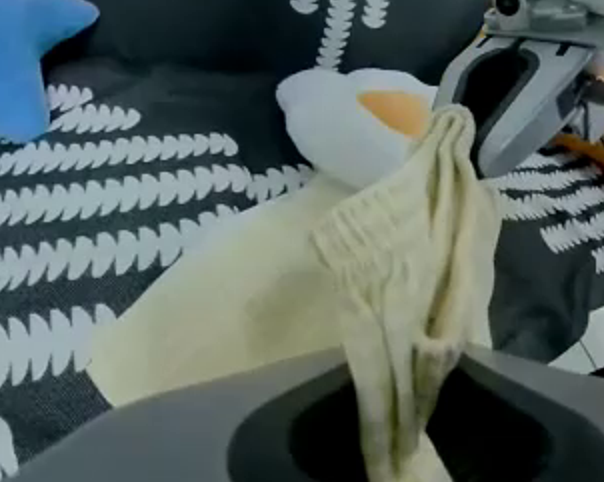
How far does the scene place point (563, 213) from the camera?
374 mm

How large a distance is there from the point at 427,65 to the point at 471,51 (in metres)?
0.46

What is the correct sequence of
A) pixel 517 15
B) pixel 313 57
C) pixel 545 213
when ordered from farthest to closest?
pixel 313 57
pixel 545 213
pixel 517 15

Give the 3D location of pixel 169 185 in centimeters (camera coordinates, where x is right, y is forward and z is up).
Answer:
(-13.1, 30.0, 5.1)

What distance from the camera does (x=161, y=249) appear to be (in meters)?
0.26

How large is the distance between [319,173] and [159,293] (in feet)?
0.66

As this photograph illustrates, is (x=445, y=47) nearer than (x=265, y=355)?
No

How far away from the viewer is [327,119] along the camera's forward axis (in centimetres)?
30.4

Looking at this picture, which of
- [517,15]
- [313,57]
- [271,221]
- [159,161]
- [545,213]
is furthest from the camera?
[313,57]

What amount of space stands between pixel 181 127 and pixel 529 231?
1.608 ft

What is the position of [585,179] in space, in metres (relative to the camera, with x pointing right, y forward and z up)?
(0.610, 0.456, 0.123)

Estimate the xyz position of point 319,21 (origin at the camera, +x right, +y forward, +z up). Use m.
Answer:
(0.006, 0.444, 0.373)

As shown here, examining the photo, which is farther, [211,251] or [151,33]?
[151,33]

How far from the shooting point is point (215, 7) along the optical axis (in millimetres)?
403

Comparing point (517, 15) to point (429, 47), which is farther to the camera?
point (429, 47)

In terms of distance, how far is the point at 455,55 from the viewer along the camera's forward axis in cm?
52.4

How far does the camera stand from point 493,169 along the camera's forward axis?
0.13 metres

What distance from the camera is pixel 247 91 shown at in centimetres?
44.9

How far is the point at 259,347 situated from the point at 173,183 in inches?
7.28

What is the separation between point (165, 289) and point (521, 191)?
1.615 feet

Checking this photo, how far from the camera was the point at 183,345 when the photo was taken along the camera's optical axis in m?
0.20

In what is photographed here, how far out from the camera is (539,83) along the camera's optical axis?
0.372 feet

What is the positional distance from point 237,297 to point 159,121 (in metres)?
0.26
